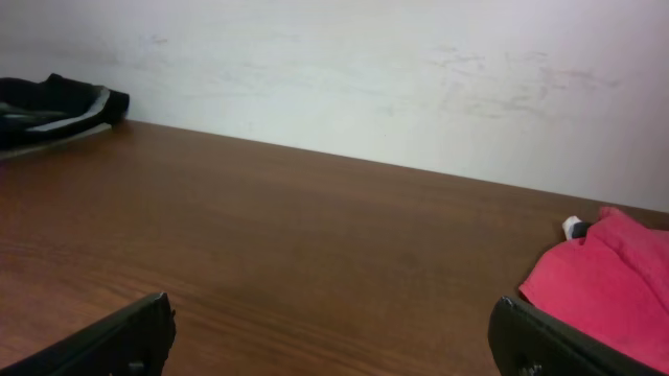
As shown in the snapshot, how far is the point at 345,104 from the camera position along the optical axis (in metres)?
0.610

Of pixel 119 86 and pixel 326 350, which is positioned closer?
pixel 326 350

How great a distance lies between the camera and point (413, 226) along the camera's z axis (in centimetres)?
45.7

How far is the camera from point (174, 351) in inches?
10.67

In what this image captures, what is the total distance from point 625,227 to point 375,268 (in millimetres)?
312

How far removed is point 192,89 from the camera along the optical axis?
68.1 centimetres

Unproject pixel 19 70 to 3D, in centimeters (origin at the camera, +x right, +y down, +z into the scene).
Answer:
(-72.8, -27.1, 78.4)

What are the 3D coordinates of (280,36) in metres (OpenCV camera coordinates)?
(-0.088, -0.263, 0.589)

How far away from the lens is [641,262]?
363mm

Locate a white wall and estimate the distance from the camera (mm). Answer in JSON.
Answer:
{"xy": [365, 72], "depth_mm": 577}

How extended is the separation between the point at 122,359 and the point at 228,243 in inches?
13.11

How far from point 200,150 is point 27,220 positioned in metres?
0.276

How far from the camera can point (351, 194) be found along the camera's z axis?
1.713ft

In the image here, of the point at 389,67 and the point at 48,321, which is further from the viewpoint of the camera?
the point at 389,67

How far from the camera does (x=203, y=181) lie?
1.728 feet

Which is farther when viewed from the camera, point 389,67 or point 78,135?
point 78,135

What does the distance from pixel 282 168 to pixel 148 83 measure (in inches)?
14.55

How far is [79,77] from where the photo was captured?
0.746m
